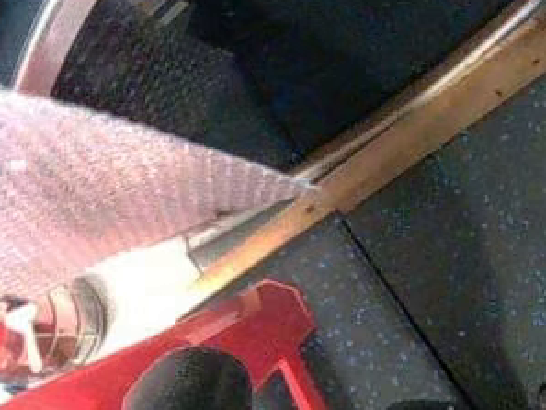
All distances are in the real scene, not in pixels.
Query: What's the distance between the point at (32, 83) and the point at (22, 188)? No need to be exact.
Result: 6 centimeters.
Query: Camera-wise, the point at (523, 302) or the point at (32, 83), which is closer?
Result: The point at (32, 83).
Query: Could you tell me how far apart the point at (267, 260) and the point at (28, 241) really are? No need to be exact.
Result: 36 centimeters.
